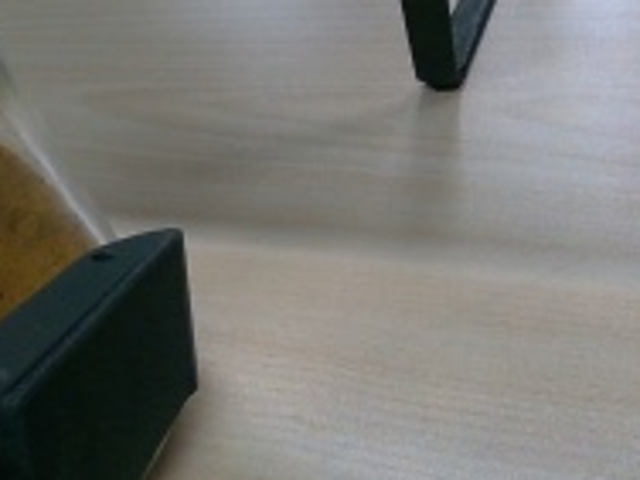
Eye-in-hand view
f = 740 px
Q: For this image, determine the depth of pixel <352, 219>.
[a] 26.1 inches
[b] 5.7 inches
[c] 12.2 inches
A: b
Q: Looking at this photo, is pixel <468, 365> farther from the camera than pixel <529, 66>?
[a] Yes
[b] No
A: b
Q: how far away is pixel <529, 66> from pixel <468, 365>
[a] 1.8 inches
[b] 3.3 inches
A: b
Q: Which has the lower depth value, pixel <457, 294> or pixel <270, 151>?
[a] pixel <270, 151>
[b] pixel <457, 294>
A: b
Q: depth of pixel <597, 120>
[a] 5.8 inches
[b] 3.3 inches
A: a
Q: depth from camera for pixel <243, 280>
[a] 5.6 inches
[b] 3.6 inches
A: a
